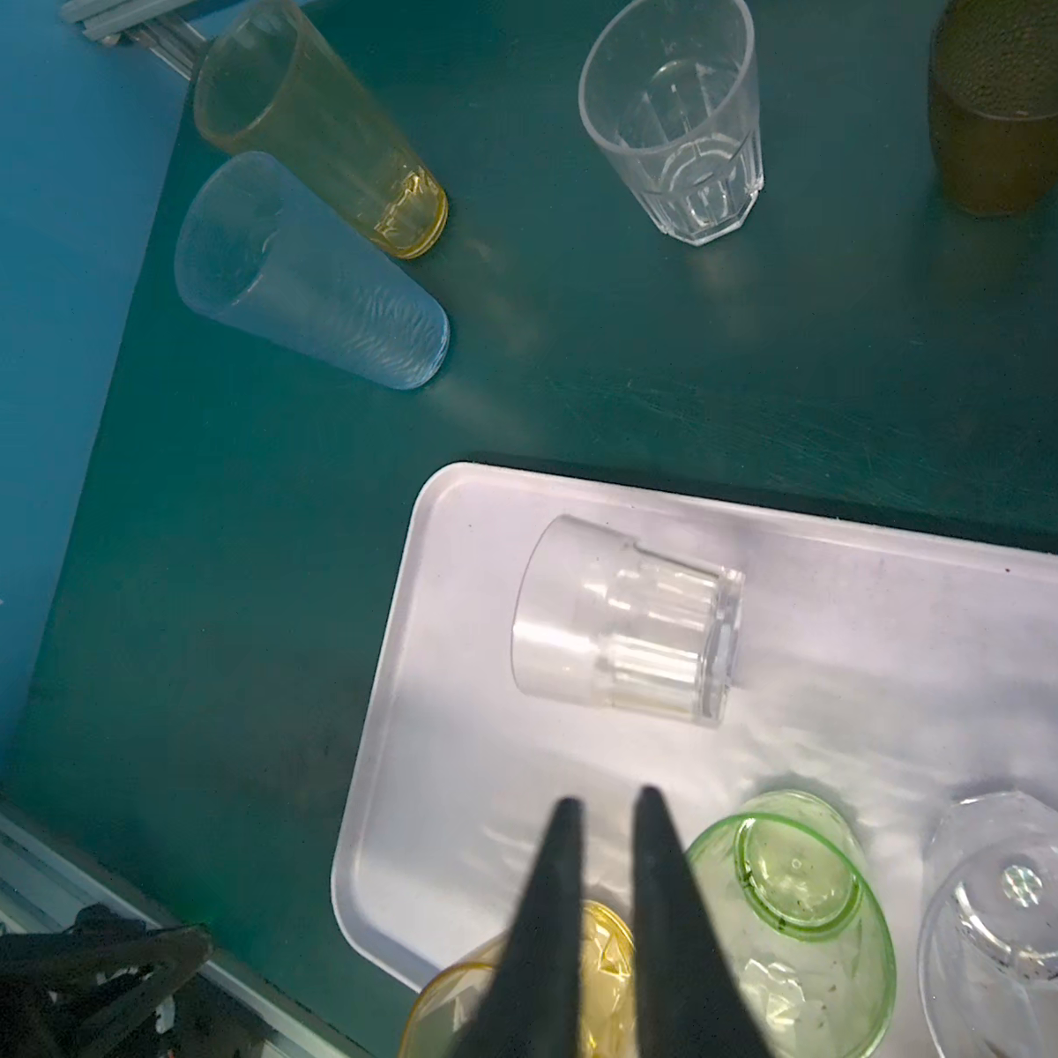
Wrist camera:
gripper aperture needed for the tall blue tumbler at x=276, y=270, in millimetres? 73
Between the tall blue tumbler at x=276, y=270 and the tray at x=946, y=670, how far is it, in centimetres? 35.8
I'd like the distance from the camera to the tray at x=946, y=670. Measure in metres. 0.260
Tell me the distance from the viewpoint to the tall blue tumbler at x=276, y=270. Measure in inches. 11.4
